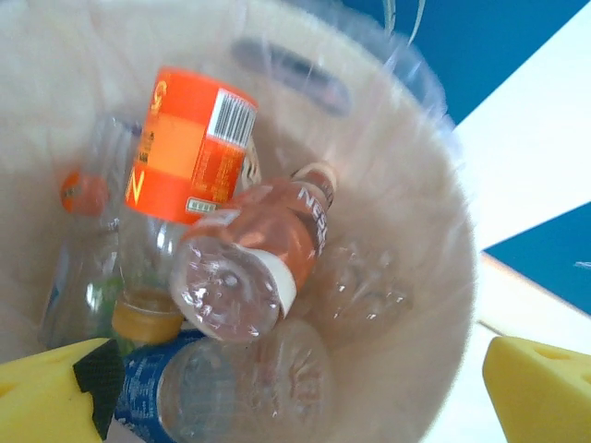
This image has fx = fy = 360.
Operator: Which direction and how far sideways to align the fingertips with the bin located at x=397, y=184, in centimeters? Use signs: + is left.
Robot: -6.8
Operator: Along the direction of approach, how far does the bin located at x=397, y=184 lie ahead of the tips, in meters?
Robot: 0.171
